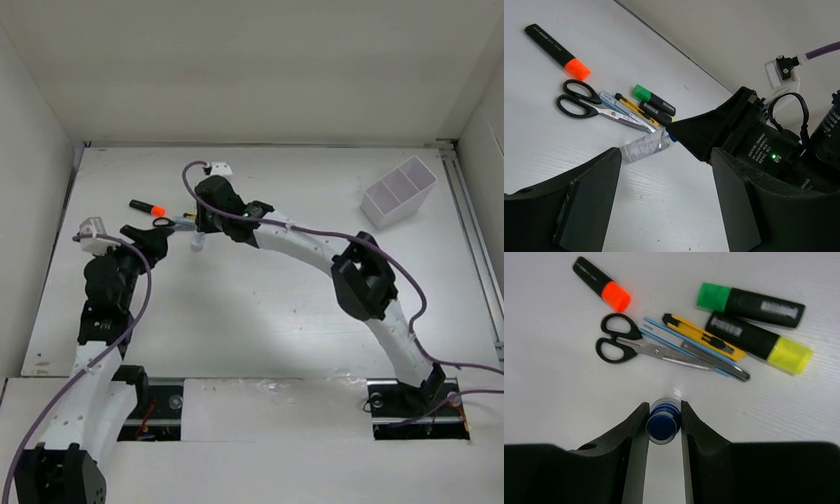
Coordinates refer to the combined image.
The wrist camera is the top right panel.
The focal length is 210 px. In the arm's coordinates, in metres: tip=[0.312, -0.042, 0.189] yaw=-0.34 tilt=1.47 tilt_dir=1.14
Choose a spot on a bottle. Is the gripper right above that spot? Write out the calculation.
Bottle: pixel (641, 148)
Spot straight below the gripper: (577, 197)
Error right in the picture ≈ 0.063 m
Error up in the picture ≈ 0.073 m
Picture right, in the arm's axes = (cos(yaw), sin(yaw)) = (cos(-0.34), sin(-0.34)) = (0.943, -0.333)
Picture up, in the arm's axes = (-sin(yaw), cos(yaw)) = (0.333, 0.943)
Move = error right · picture right + error up · picture up = 0.063 · (0.943, -0.333) + 0.073 · (0.333, 0.943) = (0.084, 0.048) m
Goal = tip + move = (0.312, -0.042) + (0.084, 0.048) = (0.396, 0.006) m
Distance to move = √(0.084² + 0.048²) = 0.097 m
Lined up (within 0.02 m)? 0.097 ≥ 0.02, so no
